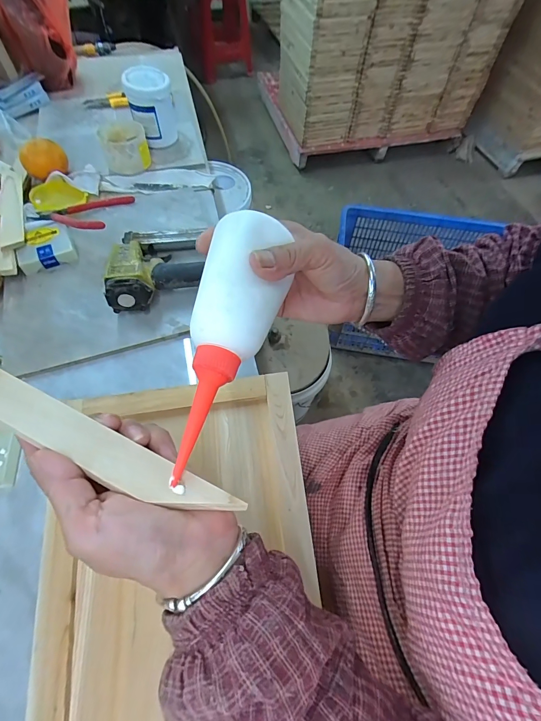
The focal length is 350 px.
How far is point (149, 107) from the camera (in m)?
0.593
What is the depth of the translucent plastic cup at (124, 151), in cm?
61.3
